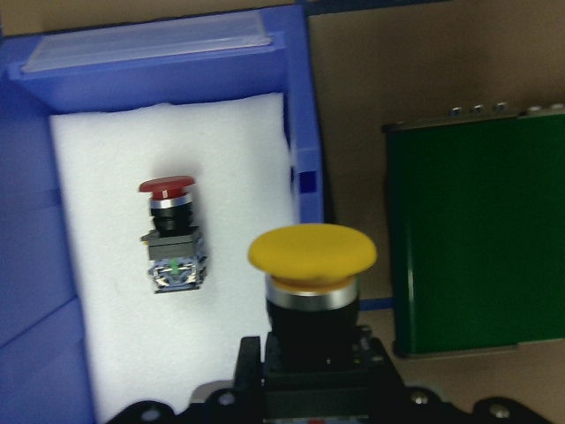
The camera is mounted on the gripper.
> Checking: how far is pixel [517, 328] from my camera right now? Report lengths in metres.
About 0.275 metres from the camera.
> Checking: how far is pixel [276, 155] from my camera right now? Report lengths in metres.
About 0.298 metres from the camera.
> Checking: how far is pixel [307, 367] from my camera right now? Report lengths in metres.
About 0.129 metres from the camera.
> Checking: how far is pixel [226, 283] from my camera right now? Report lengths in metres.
About 0.315 metres from the camera.
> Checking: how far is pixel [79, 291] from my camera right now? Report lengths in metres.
About 0.315 metres from the camera.
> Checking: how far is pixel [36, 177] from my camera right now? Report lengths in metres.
About 0.280 metres from the camera.
